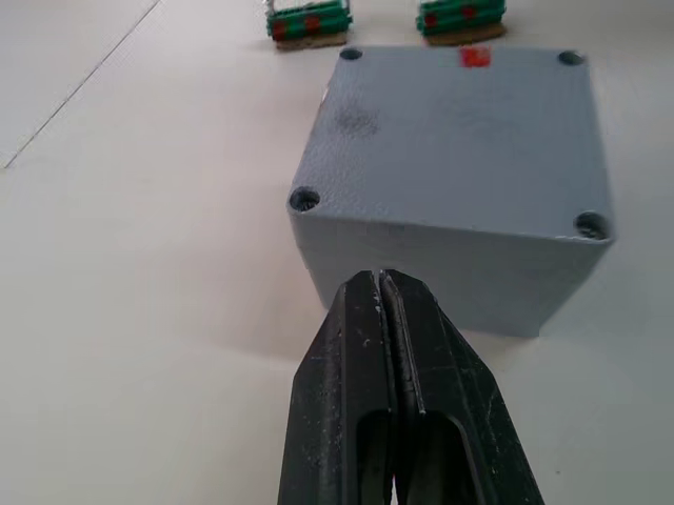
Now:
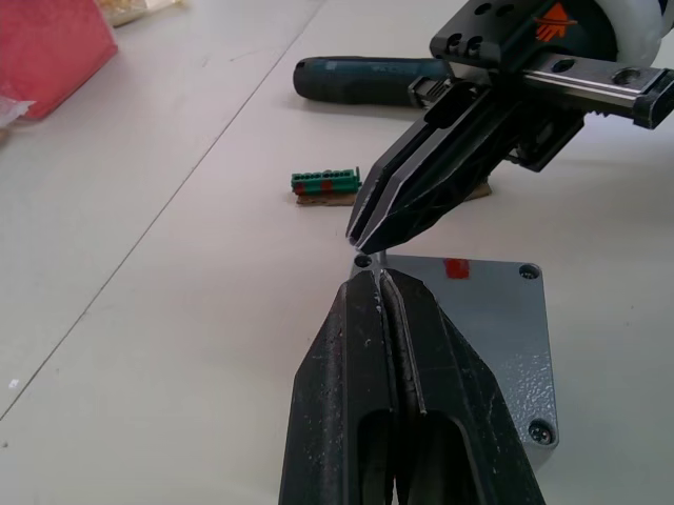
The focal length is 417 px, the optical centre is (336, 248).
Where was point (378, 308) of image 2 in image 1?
on the gripper
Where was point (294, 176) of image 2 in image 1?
[270, 13]
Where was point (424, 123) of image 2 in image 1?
out of view
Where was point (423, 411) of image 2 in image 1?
on the gripper
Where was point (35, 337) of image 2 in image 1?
out of view
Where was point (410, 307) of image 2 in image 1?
on the gripper
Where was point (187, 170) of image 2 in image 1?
[144, 19]
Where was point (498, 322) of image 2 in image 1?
[531, 116]
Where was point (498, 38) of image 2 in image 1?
moved
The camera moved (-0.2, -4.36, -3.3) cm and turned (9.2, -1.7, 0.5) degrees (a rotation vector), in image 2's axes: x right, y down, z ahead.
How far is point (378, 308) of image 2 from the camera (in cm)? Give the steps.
In image 1: it moves with the camera, so can't triangulate
Depth ≈ 7.6 cm
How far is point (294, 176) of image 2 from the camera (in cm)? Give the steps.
In image 1: (270, 13)
Lens distortion: small
Without the rotation = (270, 13) rotated by (-9.2, 1.7, -0.5) degrees = (285, 96)
Disparity in y = 96 - 176 = -80 px
Pixels from centre = 96 - 248 = -152 px
Depth = (focal length × move down - pixels from centre × move ahead) / disparity = (417 × (-4.36) - (-152) × (-3.3)) / (-80) = (-1818.12 - 501.6) / (-80) = -2319.72 / (-80) = 29.0 cm
